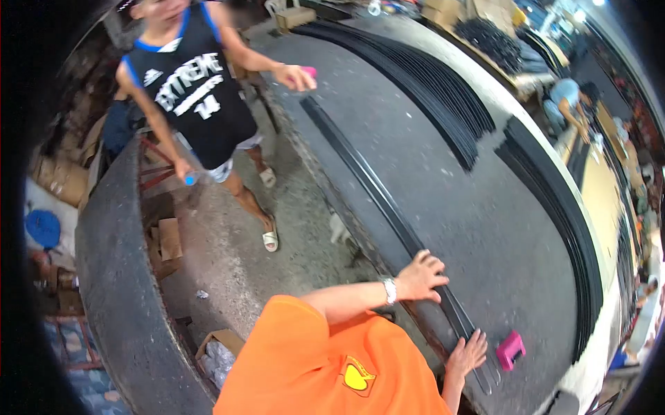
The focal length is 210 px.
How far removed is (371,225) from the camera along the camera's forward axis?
0.574 m

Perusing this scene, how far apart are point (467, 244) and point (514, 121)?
0.721 metres

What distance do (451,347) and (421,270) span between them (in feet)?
0.901

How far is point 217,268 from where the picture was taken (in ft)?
4.160

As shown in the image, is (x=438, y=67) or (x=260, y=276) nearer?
(x=438, y=67)

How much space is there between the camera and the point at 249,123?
0.814m

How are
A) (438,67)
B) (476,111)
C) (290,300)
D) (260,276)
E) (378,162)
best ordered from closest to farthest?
1. (290,300)
2. (378,162)
3. (476,111)
4. (438,67)
5. (260,276)

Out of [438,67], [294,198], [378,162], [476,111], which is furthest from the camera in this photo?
[294,198]

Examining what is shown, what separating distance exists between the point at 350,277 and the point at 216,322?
3.395 ft

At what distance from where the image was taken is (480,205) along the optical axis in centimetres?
61.8

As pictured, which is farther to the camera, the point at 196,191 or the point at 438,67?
the point at 196,191

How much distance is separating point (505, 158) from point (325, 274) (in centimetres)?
117.4

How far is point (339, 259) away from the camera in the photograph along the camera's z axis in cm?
136.2

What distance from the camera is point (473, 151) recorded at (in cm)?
65.7

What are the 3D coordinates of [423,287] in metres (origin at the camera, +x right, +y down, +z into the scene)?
(0.177, 0.181, 0.485)

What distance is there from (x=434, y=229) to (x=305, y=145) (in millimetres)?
480

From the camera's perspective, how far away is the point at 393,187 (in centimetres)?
61.1

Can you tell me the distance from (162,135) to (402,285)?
0.967 m

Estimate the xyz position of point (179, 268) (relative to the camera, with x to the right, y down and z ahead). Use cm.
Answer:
(-123.9, 39.1, 111.9)

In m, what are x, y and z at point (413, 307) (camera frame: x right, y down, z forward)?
(0.173, 0.263, 0.541)

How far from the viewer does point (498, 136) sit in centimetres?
70.3

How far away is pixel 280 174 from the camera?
58.13 inches
